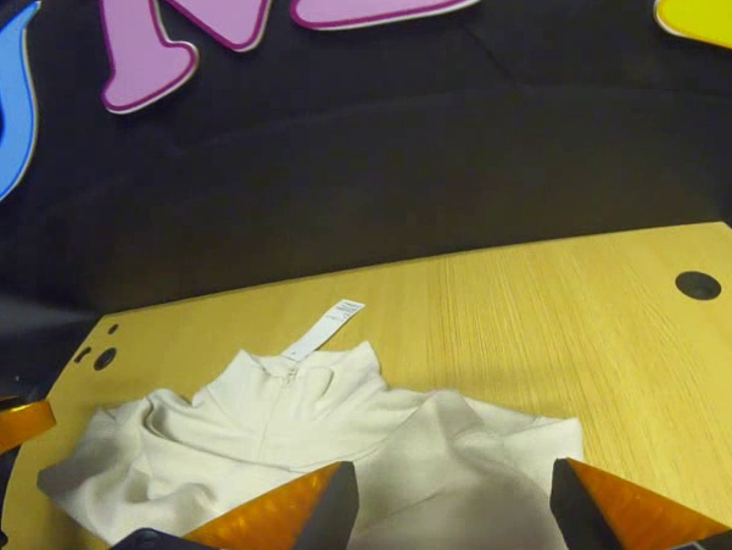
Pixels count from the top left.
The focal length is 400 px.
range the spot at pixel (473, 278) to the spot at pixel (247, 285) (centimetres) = 32.8
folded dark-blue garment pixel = folded dark-blue garment not found
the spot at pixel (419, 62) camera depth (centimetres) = 32.5
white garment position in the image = (426, 506)
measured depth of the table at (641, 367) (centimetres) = 26.9
